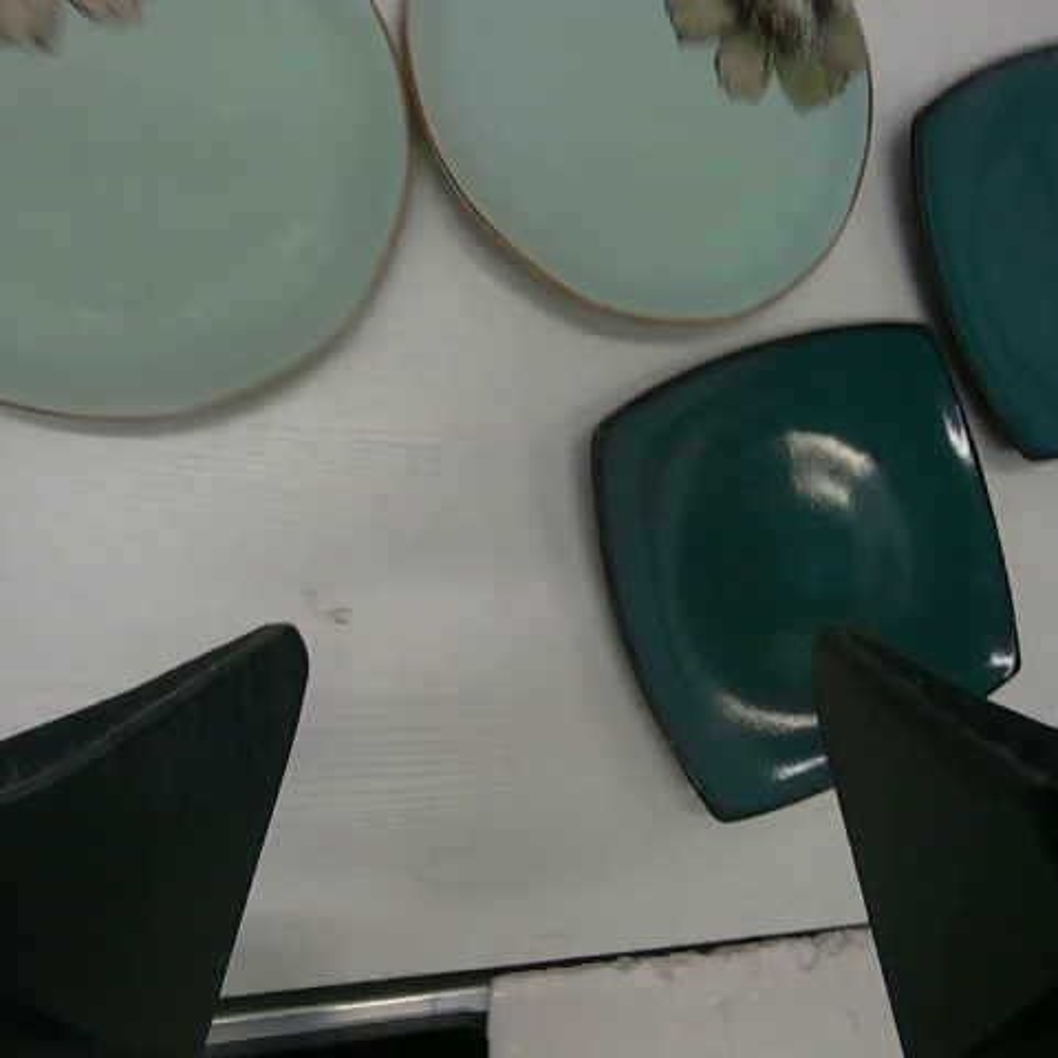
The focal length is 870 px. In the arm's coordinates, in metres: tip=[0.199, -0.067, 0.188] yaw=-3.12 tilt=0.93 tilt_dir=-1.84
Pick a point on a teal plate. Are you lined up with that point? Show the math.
Teal plate: pixel (799, 552)
Spot straight below the gripper: (407, 585)
Gap right in the image: about 0.153 m
Gap up in the image: about 0.012 m
Image right, in the arm's axes = (cos(yaw), sin(yaw)) = (cos(-3.12), sin(-3.12)) = (-1.000, -0.022)
Image up, in the arm's axes = (-sin(yaw), cos(yaw)) = (0.022, -1.000)
Move = gap right * image right + gap up * image up = 0.153 * (-1.000, -0.022) + 0.012 * (0.022, -1.000) = (-0.153, -0.015) m
New position = tip + move = (0.199, -0.067) + (-0.153, -0.015) = (0.046, -0.082) m
Length of the move = sqrt((-0.153)^2 + (-0.015)^2) = 0.154 m
Lined up (within 0.02 m)? 0.154 >= 0.02, so no
